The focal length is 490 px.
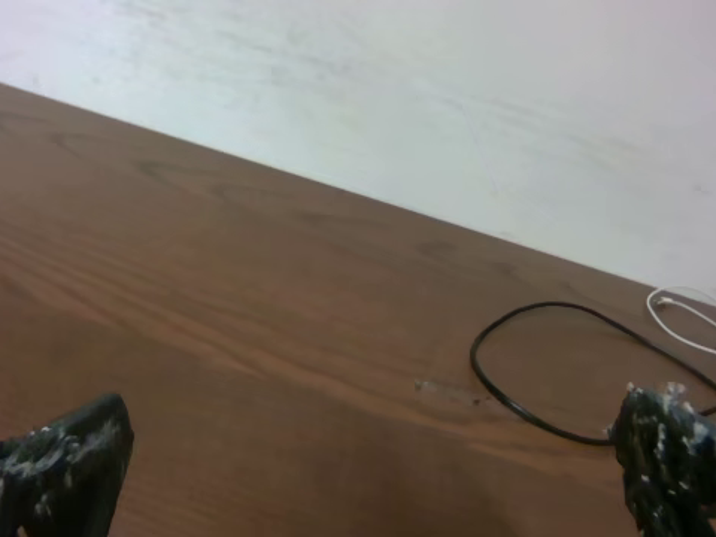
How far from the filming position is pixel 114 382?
29.5 cm

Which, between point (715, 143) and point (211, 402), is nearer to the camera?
point (211, 402)

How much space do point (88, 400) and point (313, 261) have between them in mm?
230

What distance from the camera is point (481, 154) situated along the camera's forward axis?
0.573m

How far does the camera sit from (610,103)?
520 mm

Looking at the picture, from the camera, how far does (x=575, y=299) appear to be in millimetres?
523

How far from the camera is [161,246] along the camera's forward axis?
425 mm

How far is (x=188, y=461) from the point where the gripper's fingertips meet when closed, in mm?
205

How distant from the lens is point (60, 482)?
73 mm

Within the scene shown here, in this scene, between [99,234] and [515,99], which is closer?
[99,234]

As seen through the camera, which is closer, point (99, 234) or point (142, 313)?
point (142, 313)

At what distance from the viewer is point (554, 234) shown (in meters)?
0.602

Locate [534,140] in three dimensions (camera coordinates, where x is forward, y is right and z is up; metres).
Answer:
(0.554, 0.204, 0.147)

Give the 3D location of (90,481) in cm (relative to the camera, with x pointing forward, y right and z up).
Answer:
(8.1, -4.5, -3.6)

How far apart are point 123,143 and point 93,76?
0.386ft

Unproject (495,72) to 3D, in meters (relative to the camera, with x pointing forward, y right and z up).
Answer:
(0.527, 0.152, 0.215)

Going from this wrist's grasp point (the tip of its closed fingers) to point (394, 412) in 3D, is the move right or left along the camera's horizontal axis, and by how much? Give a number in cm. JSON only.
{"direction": "right", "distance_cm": 2.4}

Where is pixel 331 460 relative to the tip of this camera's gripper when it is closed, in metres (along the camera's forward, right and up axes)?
(0.190, -0.016, -0.078)

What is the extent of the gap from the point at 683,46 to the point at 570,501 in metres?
0.459

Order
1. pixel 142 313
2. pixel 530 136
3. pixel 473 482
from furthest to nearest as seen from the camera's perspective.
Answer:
pixel 530 136
pixel 142 313
pixel 473 482

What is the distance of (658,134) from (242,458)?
0.534 metres

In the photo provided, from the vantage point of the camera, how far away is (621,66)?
1.643 feet

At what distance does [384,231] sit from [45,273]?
1.069 feet

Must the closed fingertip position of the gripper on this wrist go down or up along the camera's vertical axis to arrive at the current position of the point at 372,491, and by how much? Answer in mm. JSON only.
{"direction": "down", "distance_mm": 92}

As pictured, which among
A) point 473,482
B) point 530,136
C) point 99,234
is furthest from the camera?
point 530,136

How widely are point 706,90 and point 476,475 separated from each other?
47.1 centimetres

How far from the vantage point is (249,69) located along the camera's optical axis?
578mm
